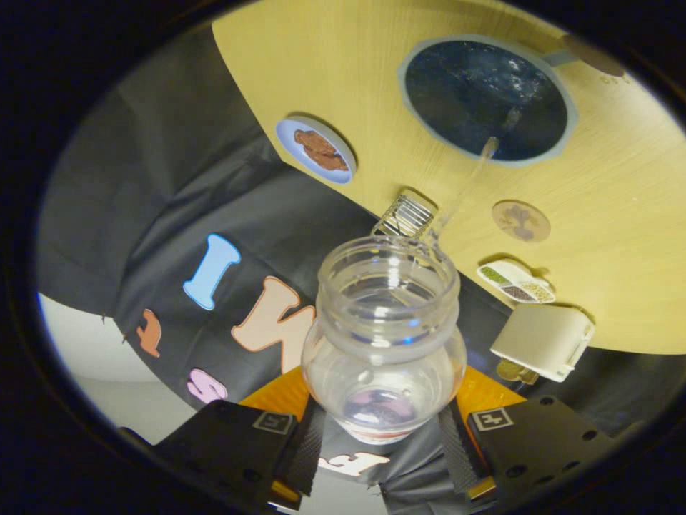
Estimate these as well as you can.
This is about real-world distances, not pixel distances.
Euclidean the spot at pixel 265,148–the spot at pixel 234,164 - 14.1 cm
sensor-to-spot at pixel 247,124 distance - 74.2 cm
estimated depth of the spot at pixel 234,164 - 78.5 cm
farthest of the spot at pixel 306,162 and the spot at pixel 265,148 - The spot at pixel 265,148
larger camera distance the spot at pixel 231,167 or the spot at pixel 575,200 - The spot at pixel 231,167
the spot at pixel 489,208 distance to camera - 26.8 cm
